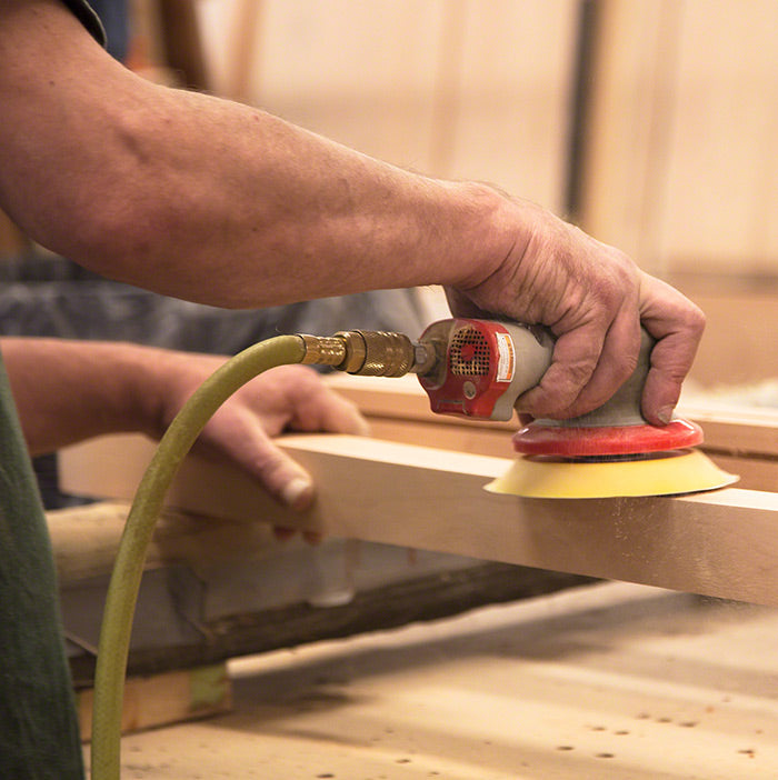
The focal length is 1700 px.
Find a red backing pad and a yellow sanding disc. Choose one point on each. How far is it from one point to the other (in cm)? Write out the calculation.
Red backing pad: at (605, 440), depth ~ 101.3 cm
Yellow sanding disc: at (612, 477), depth ~ 100.9 cm
Offset in the image plane ~ 2.2 cm
Depth offset = 101.3 - 100.9 = 0.4 cm
Total distance = sqrt(offset in the image plane**2 + depth offset**2) = sqrt(2.2**2 + 0.4**2) = 2.2 cm
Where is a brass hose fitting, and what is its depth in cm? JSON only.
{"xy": [366, 352], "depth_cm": 96.5}
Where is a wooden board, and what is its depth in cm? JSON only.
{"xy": [165, 699], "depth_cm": 127.5}
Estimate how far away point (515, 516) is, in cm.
106.6
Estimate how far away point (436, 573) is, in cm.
146.4
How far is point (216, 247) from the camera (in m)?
0.89
